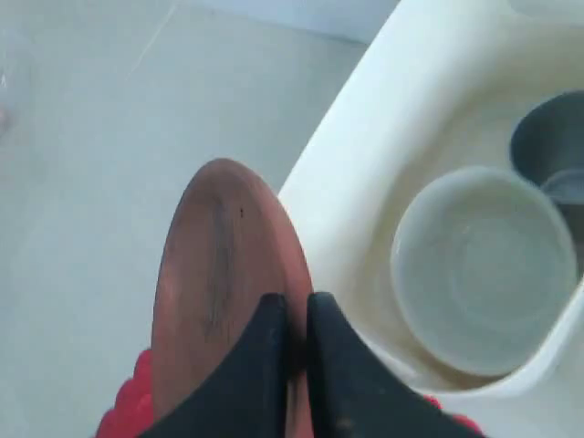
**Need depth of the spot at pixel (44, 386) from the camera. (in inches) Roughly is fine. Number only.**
24

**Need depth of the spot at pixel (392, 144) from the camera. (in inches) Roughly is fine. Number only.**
15

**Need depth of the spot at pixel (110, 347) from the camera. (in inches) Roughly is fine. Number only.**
22

